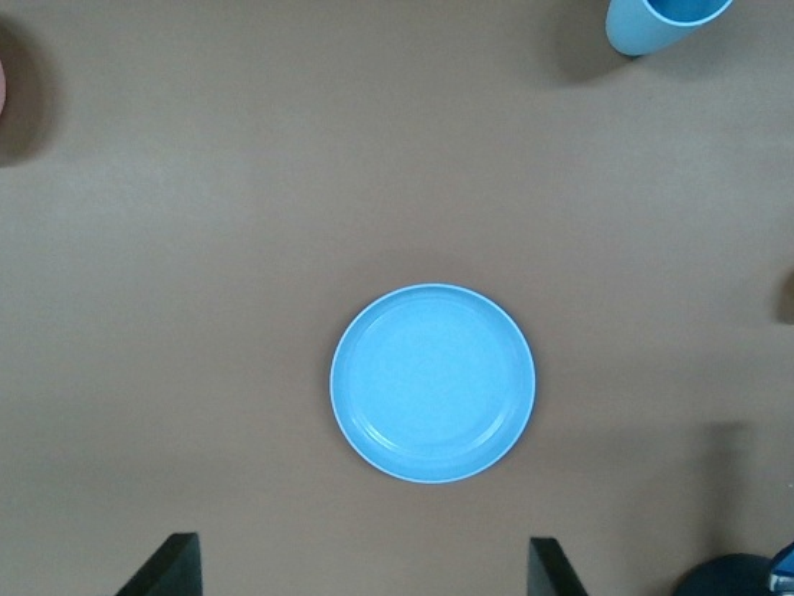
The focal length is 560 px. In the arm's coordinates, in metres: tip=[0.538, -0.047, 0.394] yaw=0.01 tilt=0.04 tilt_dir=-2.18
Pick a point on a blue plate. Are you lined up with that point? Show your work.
Blue plate: pixel (433, 366)
Where the gripper would land: (400, 349)
Gap right in the image ≈ 0.033 m
Gap up in the image ≈ -0.017 m
Image right, in the arm's axes = (cos(yaw), sin(yaw)) = (cos(0.01), sin(0.01)) = (1.000, 0.010)
Image up, in the arm's axes = (-sin(yaw), cos(yaw)) = (-0.010, 1.000)
Move = gap right × image right + gap up × image up = 0.033 × (1.000, 0.010) + (-0.017) × (-0.010, 1.000) = (0.033, -0.017) m
Goal = tip + move = (0.538, -0.047) + (0.033, -0.017) = (0.571, -0.064) m
Distance to move = √(0.033² + (-0.017)²) = 0.037 m
Lined up (within 0.02 m)? 0.037 ≥ 0.02, so no
